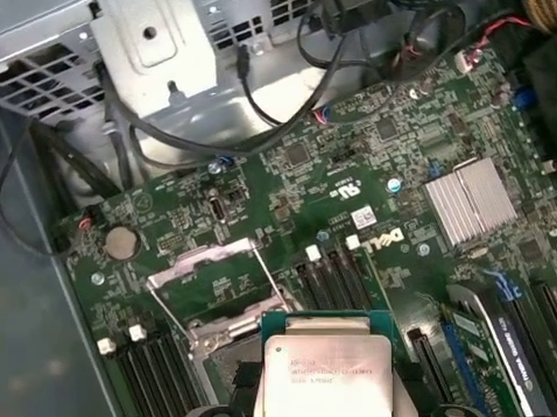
Input: How wide is the silver heatsink near (471, 199), so I know how far to open the claw? A rough figure will do.
Output: Approximately 4 centimeters
Input: So how far away from us is the silver heatsink near (471, 199) in this picture? A rough figure will do.
Output: Approximately 28 centimeters
